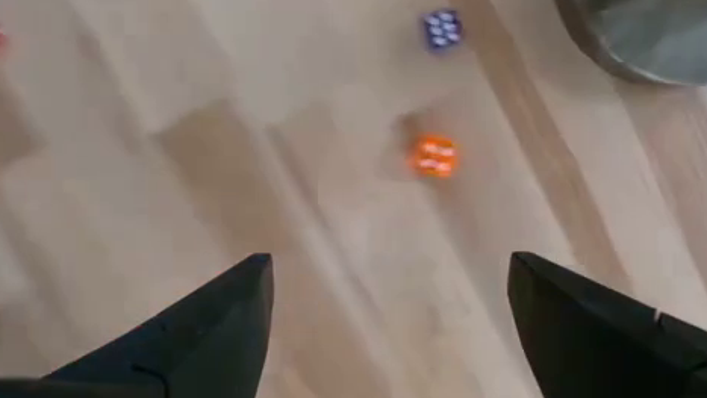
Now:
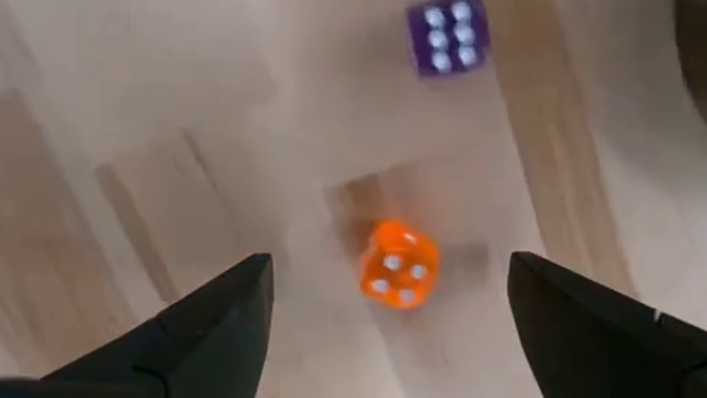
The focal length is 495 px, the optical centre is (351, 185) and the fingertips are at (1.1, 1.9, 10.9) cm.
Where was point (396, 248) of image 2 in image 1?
[433, 146]
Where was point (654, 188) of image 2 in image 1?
[569, 96]
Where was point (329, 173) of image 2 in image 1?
[390, 113]
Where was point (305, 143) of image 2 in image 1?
[375, 98]
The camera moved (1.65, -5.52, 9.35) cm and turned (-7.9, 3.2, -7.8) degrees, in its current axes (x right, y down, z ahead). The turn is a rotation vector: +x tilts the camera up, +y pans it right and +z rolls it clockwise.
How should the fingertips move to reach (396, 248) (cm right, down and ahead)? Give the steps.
Same point in image 1: (433, 146)
Lens distortion: small
With the camera's turn undone = (433, 146) rotated by (7.9, -3.2, 7.8) degrees = (415, 87)
Shift in y = 87 − 248 = -161 px
Pixels from centre = 87 − 185 = -98 px
Depth = (focal length × move down − pixels from centre × move ahead) ÷ shift = (495 × (-5.52) − (-98) × 9.35) ÷ (-161) = (-2732.4 − (-916.3)) ÷ (-161) = -1816.1 ÷ (-161) = 11.3 cm
Right of the camera = (x − centre x) × depth ÷ focal length = (396 − 351) × 11.3 ÷ 495 = 1.0 cm
Down from the camera = (y − centre y) × depth ÷ focal length = (248 − 185) × 11.3 ÷ 495 = 1.4 cm
From the fingertips = (right, down, depth) − fingertips = (1.0, 1.4, 11.3) − (1.1, 1.9, 10.9) = (-0.1, -0.5, 0.4) cm
Between the fingers? yes
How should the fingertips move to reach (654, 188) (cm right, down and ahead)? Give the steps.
Same point in image 1: (569, 96)
Lens distortion: small
With the camera's turn undone = (569, 96) rotated by (7.9, -3.2, 7.8) degrees = (558, 56)
Shift in y = 56 − 188 = -132 px
Pixels from centre = 56 − 185 = -129 px
Depth = (focal length × move down − pixels from centre × move ahead) ÷ shift = (495 × (-5.52) − (-129) × 9.35) ÷ (-132) = (-2732.4 − (-1206.15)) ÷ (-132) = -1526.25 ÷ (-132) = 11.6 cm
Right of the camera = (x − centre x) × depth ÷ focal length = (654 − 351) × 11.6 ÷ 495 = 7.1 cm
Down from the camera = (y − centre y) × depth ÷ focal length = (188 − 185) × 11.6 ÷ 495 = 0.1 cm
From the fingertips = (right, down, depth) − fingertips = (7.1, 0.1, 11.6) − (1.1, 1.9, 10.9) = (6.0, -1.8, 0.7) cm
Between the fingers? no
